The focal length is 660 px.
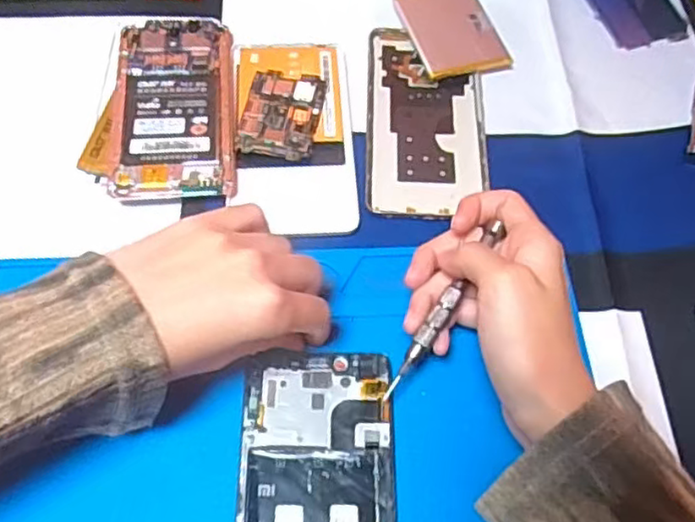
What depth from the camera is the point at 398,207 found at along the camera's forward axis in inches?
15.54

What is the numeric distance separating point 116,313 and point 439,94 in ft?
0.90

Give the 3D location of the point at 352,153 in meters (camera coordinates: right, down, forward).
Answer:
(0.003, -0.066, 0.412)

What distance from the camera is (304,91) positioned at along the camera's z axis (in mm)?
427

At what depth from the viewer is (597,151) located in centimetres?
41.9

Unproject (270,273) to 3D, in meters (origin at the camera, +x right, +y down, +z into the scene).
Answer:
(-0.033, 0.005, 0.283)

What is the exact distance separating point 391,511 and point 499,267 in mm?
124

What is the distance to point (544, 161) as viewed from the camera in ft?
1.38

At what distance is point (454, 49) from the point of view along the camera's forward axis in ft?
1.47

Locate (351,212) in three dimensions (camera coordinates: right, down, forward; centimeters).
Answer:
(0.2, -2.8, 38.8)

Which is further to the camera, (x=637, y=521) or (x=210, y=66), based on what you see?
(x=210, y=66)

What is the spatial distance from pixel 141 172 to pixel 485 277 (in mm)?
211

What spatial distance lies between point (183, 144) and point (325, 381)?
0.556ft

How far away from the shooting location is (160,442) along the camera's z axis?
317 millimetres

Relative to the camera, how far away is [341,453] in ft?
1.04

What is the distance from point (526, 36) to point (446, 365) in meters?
0.25

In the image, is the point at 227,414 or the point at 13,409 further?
the point at 227,414

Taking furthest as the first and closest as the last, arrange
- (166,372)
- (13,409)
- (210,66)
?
(210,66) → (166,372) → (13,409)

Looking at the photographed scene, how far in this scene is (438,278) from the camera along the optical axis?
1.108ft

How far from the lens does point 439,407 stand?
0.34 metres

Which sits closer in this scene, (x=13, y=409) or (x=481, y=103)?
(x=13, y=409)

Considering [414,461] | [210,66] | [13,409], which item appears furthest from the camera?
[210,66]

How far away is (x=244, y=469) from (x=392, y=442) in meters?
0.07
